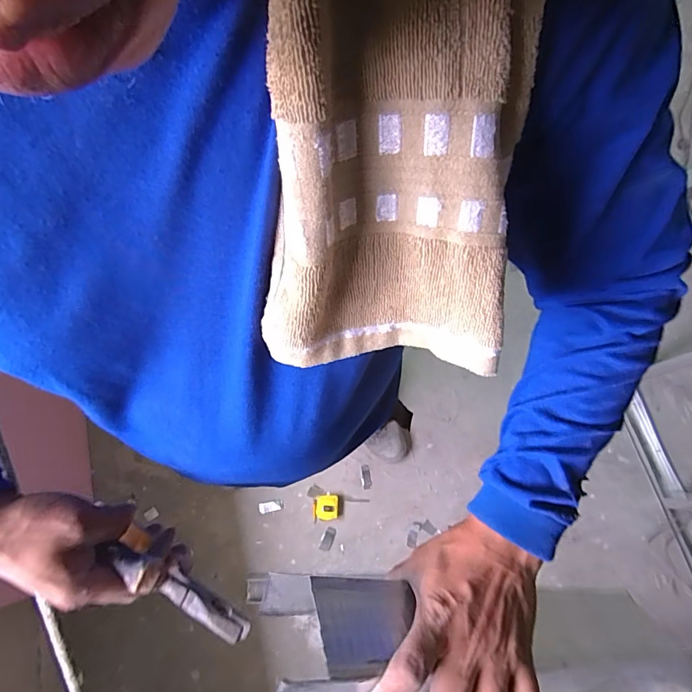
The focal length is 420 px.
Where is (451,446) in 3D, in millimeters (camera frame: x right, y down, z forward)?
(347, 329, 1379)

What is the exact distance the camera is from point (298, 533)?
1.268 meters

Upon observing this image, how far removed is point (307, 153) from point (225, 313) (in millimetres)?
110

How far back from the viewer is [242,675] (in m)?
1.142

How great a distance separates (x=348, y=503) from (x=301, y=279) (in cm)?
123.7

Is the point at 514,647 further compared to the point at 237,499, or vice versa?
the point at 237,499

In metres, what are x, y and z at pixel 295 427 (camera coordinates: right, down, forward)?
(-0.038, 0.061, 0.316)

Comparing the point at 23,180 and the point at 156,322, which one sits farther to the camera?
the point at 156,322

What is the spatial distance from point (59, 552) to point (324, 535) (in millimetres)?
1071

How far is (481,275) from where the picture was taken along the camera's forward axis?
20.5 cm

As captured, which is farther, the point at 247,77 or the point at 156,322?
the point at 156,322

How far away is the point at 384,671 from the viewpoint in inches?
10.75

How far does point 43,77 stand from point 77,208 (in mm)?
127

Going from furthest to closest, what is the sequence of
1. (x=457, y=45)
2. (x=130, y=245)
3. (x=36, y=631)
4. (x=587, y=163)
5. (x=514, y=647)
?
(x=36, y=631) → (x=514, y=647) → (x=587, y=163) → (x=130, y=245) → (x=457, y=45)

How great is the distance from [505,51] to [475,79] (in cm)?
1.3

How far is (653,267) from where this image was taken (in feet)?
0.968

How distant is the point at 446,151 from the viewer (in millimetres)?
174

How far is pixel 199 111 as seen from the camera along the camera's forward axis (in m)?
0.166

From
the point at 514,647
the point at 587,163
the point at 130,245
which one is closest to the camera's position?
the point at 130,245

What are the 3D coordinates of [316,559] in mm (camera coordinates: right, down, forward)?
(-88, 634, 1251)

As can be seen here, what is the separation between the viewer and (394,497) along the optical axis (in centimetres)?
132.8

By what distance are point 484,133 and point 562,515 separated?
0.279 m

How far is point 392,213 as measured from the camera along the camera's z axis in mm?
200
